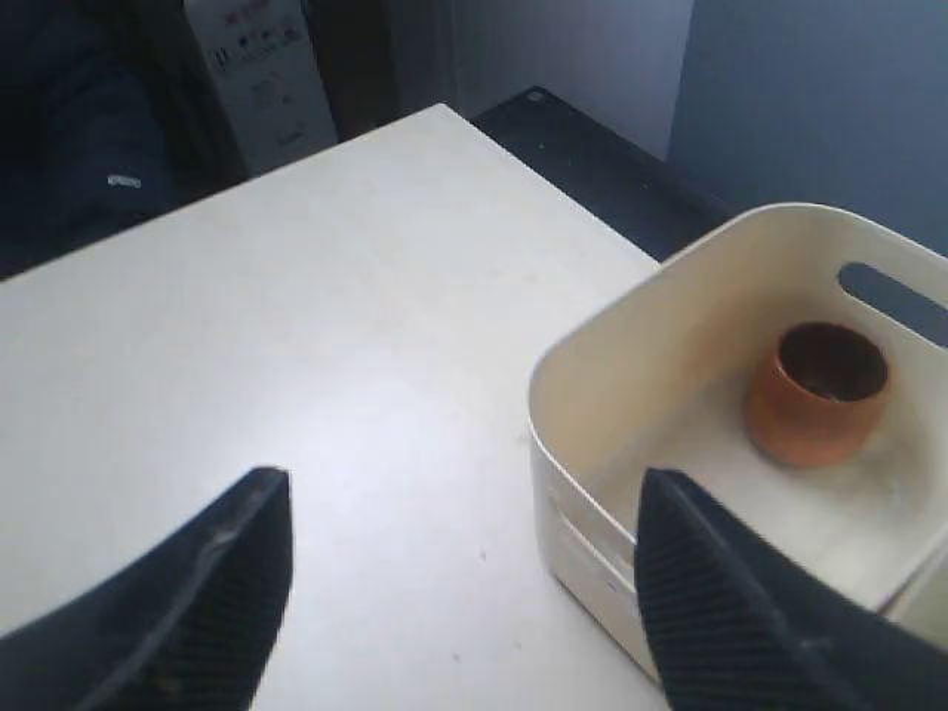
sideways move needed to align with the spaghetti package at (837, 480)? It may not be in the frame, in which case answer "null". null
